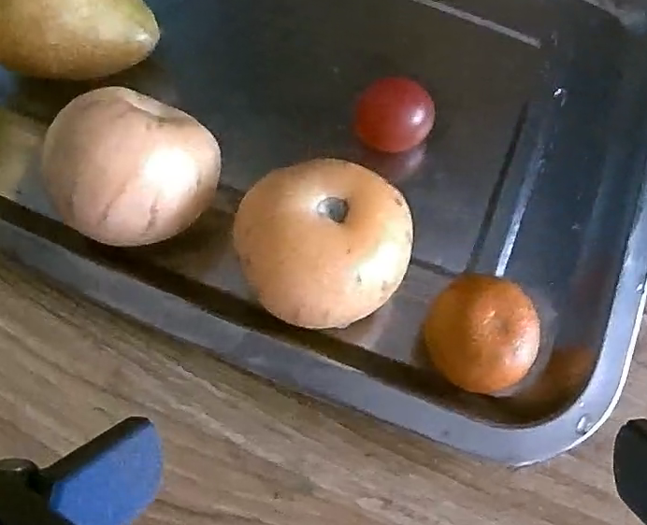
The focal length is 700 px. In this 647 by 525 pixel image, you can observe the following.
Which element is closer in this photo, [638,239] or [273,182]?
[273,182]

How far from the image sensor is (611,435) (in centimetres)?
20.0

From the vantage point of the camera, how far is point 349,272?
0.588 ft

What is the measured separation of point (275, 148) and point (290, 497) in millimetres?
112

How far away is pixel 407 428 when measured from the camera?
0.617ft

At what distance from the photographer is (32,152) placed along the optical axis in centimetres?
23.0

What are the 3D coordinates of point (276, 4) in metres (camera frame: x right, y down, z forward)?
(-0.019, -0.097, 0.251)

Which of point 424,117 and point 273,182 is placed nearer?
point 273,182

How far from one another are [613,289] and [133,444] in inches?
6.09

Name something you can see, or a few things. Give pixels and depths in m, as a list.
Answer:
- pale orange apple (324, 242): 0.179 m
- small tangerine (481, 334): 0.186 m
- cherry tomato (393, 113): 0.216 m
- pear (52, 4): 0.201 m
- pale striped fruit (127, 167): 0.180 m

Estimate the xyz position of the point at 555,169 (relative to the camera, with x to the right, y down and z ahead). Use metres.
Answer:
(0.079, -0.032, 0.230)

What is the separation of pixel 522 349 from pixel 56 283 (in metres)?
0.138

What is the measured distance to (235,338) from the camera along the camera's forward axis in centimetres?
19.5

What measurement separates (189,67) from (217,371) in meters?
0.109

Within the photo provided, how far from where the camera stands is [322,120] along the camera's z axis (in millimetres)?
235

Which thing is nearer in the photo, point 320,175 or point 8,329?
point 320,175

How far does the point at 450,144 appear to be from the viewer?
0.764ft

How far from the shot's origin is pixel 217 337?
19.5 cm
